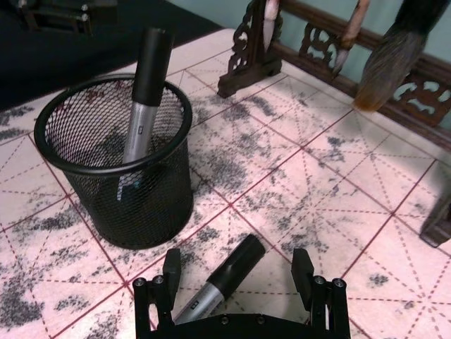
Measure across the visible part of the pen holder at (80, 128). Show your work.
Physical size ~ 12.5 cm
Edges: (83, 83), (185, 224)
Size in the image = sqrt((185 - 83)**2 + (224 - 83)**2) = 174 px
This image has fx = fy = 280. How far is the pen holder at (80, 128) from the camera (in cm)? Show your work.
Depth = focal length * physical size / size in the image = 280 * 12.5 / 174 = 20.1 cm
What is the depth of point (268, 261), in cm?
20.7
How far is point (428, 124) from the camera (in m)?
0.224
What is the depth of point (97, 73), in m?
0.358
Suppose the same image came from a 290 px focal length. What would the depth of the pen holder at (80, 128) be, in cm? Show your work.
Depth = focal length * physical size / size in the image = 290 * 12.5 / 174 = 20.8 cm
